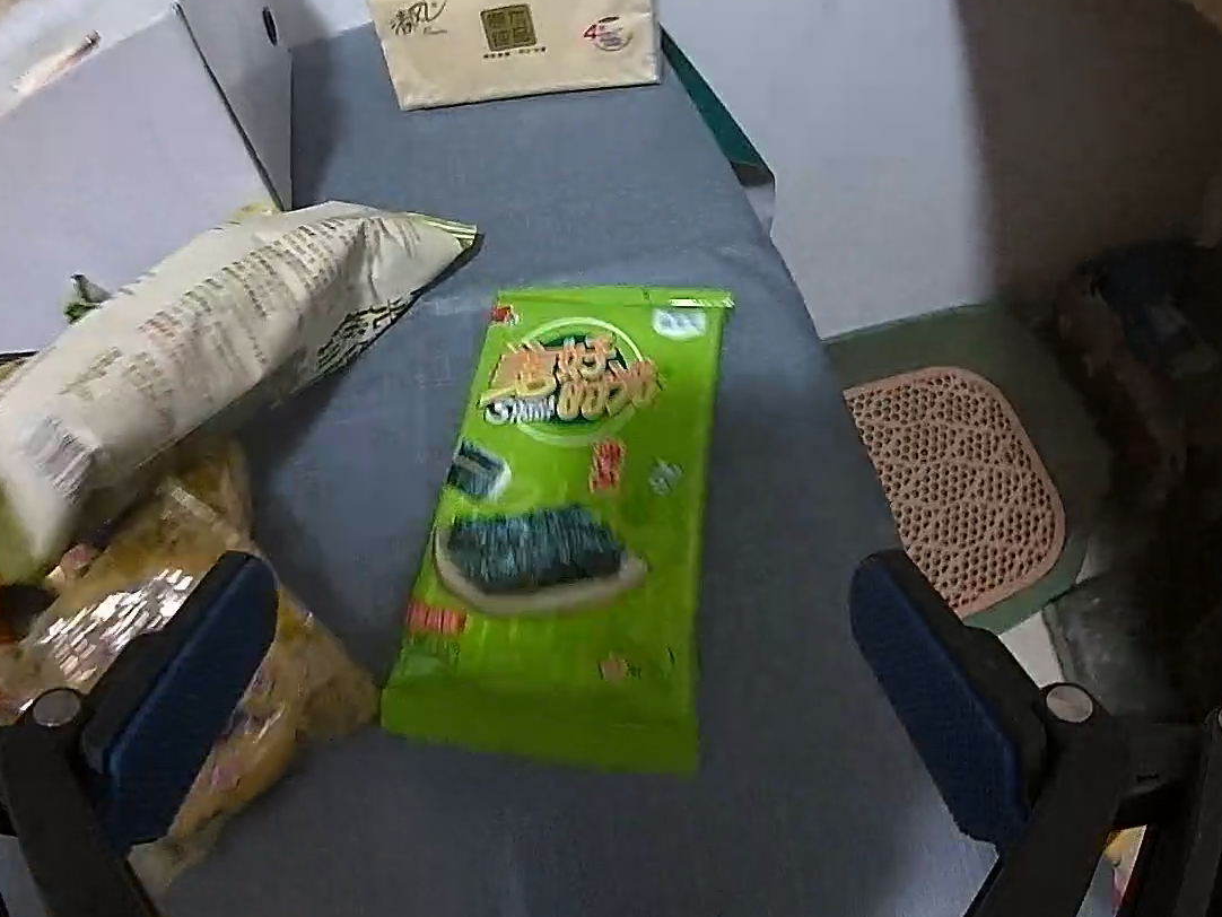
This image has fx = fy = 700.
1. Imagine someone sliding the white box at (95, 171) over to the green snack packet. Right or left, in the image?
right
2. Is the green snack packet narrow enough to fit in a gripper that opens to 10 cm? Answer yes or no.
yes
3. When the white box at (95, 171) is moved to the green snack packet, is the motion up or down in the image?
down
